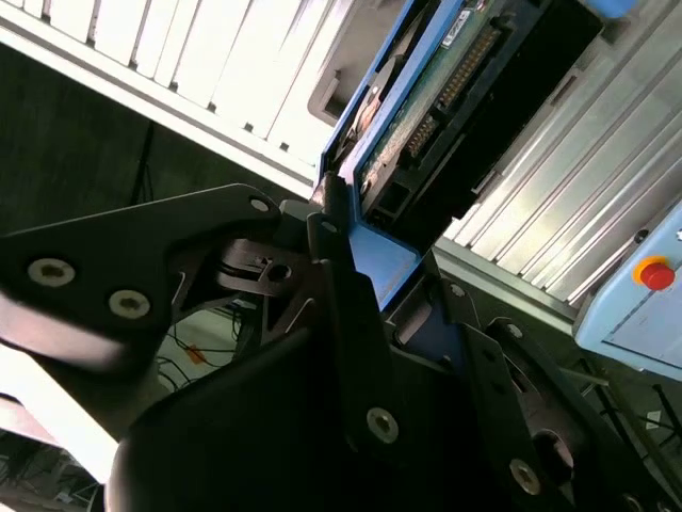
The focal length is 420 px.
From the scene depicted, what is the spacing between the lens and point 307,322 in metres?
0.091

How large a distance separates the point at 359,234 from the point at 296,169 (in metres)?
0.330

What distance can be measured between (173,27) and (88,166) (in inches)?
43.46

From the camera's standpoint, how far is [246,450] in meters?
0.059

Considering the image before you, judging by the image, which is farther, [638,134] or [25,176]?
[25,176]

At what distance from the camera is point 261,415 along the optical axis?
0.065 m

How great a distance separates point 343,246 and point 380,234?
22 millimetres

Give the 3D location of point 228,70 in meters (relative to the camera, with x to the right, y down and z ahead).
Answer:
(-0.105, -0.172, 0.395)

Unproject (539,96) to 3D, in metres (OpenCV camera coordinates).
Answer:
(0.053, -0.041, 0.111)

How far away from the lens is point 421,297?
0.129 m

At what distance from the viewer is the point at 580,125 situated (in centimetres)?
41.4

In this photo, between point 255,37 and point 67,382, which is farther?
point 255,37

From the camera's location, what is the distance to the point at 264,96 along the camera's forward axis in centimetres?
40.7

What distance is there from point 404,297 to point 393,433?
0.074 meters

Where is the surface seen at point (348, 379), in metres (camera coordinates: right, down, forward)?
(0.002, 0.021, 0.071)

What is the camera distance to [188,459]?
0.055m

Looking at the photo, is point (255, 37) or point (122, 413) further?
point (255, 37)

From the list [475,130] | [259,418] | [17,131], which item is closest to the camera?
[259,418]

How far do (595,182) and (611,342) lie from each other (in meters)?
0.206

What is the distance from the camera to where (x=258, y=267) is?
106 millimetres

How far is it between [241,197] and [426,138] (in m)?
0.055

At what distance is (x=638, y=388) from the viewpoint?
1.716m

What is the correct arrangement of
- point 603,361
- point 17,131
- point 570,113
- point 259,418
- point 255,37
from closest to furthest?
point 259,418
point 255,37
point 570,113
point 17,131
point 603,361
